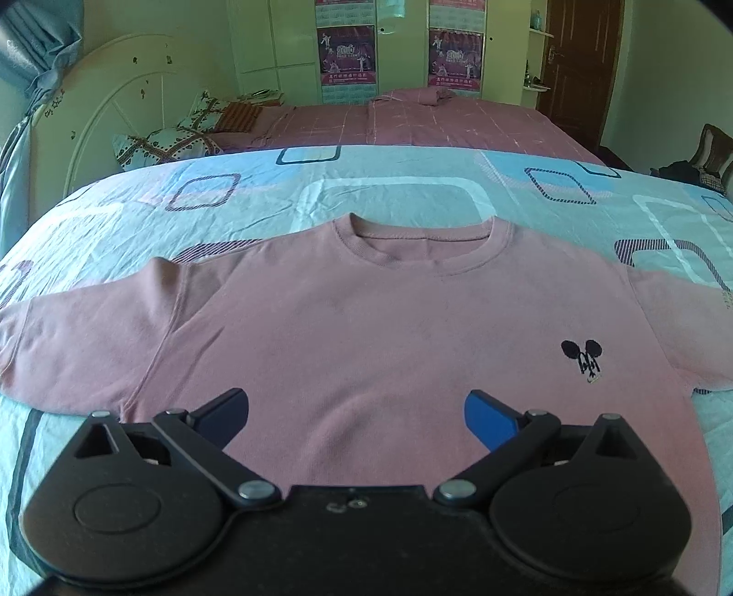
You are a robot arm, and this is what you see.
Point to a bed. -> (403, 193)
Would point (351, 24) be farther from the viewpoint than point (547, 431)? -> Yes.
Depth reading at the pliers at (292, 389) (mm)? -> Not found.
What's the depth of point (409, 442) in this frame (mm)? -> 214 millimeters.
